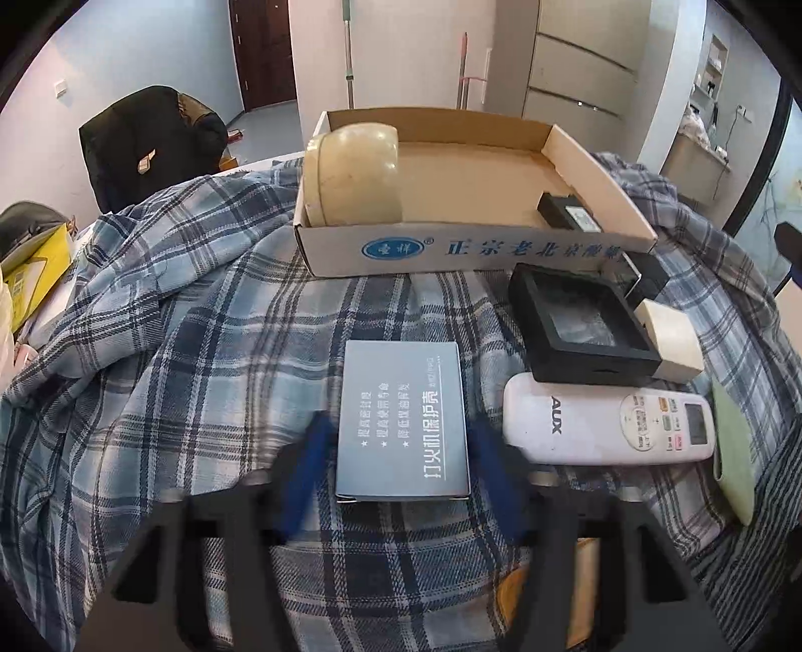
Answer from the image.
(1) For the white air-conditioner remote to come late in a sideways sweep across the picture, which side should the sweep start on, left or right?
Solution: Left
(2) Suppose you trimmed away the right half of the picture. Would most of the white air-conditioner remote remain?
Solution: No
